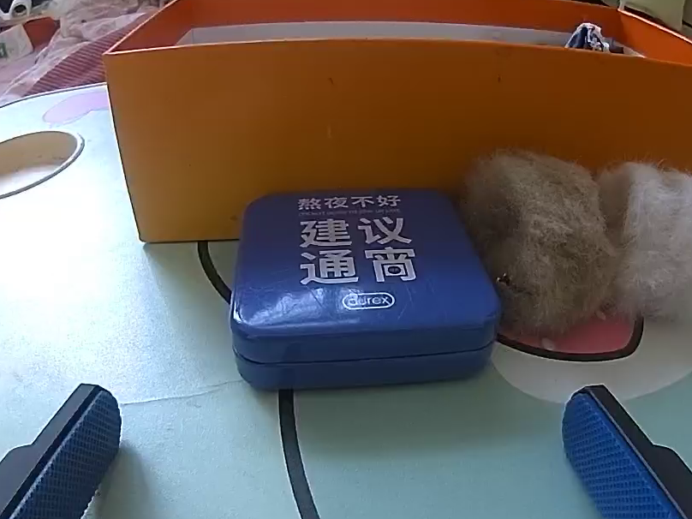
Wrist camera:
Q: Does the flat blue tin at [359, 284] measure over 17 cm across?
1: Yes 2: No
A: 2
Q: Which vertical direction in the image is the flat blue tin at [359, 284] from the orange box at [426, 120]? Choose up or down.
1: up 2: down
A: 2
